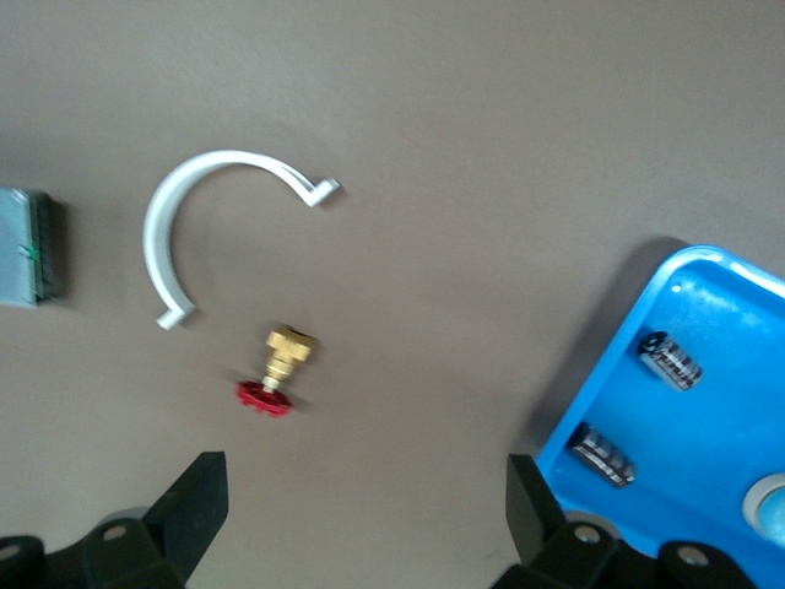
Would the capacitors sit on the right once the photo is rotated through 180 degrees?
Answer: no
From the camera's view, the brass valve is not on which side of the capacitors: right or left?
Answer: right
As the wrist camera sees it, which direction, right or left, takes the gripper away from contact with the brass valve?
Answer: right
